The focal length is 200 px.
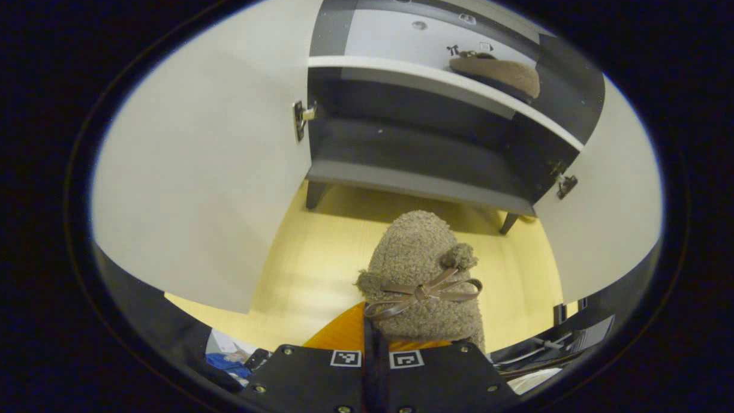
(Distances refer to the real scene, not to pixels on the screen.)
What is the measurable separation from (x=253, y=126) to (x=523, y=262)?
52.0 cm

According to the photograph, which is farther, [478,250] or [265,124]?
[478,250]

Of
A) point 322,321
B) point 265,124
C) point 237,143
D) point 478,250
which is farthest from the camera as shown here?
point 478,250

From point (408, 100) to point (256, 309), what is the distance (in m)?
0.522

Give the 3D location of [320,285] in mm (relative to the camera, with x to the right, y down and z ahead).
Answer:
(-73, 138, 267)

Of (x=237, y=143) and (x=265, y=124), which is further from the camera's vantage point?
(x=265, y=124)

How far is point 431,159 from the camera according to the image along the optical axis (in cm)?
32.0

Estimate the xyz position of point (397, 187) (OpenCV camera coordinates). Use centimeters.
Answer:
(4.3, -3.1, 26.6)

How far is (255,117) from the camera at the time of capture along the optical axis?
0.109 meters

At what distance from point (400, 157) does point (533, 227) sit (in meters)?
0.433

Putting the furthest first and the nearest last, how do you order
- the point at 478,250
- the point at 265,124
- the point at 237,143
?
the point at 478,250, the point at 265,124, the point at 237,143

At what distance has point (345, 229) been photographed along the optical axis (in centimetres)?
33.9

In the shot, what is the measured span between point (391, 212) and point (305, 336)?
0.295 metres

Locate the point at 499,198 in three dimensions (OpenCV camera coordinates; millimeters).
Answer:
(229, -18, 273)

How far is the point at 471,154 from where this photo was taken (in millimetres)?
355

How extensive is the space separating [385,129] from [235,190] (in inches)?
13.36

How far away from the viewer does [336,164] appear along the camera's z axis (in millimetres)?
286

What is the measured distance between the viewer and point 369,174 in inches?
10.96

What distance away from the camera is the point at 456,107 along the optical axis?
333 millimetres

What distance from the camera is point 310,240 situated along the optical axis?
1.043 feet

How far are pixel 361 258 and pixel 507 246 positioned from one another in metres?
0.321

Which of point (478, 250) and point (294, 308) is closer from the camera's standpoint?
point (294, 308)

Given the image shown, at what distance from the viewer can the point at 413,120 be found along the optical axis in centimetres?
37.5
